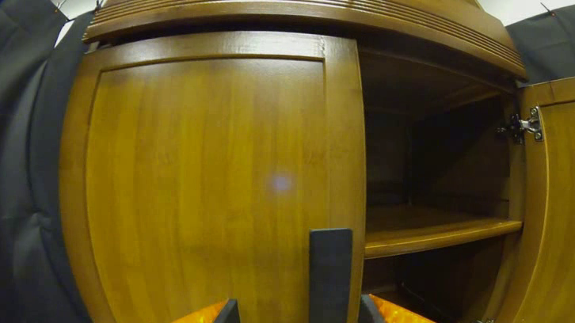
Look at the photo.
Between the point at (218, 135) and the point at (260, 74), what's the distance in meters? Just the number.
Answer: 0.066
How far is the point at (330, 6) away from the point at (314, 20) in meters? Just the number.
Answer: 0.027
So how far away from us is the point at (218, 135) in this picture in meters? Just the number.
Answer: 0.192
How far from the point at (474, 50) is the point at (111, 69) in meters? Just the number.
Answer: 0.384
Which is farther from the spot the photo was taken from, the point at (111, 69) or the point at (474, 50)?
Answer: point at (474, 50)
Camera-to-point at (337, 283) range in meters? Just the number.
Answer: 0.168
